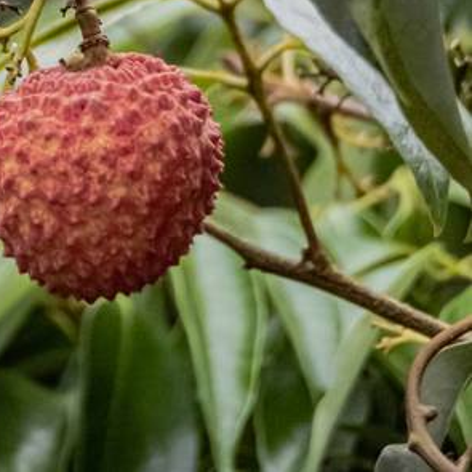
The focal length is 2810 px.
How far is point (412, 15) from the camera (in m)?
0.35
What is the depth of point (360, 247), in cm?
52.4
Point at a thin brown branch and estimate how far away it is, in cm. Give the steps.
Location: (328, 282)
Edges: (204, 228), (440, 330)
Size in the image = √((440 − 204)² + (330 − 228)²) = 257 px
True size ≈ 4.0 cm
Distance from the camera = focal length × true size / size in the image = 2810 × 4.0 / 257 = 43.7 cm
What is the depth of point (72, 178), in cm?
39.1
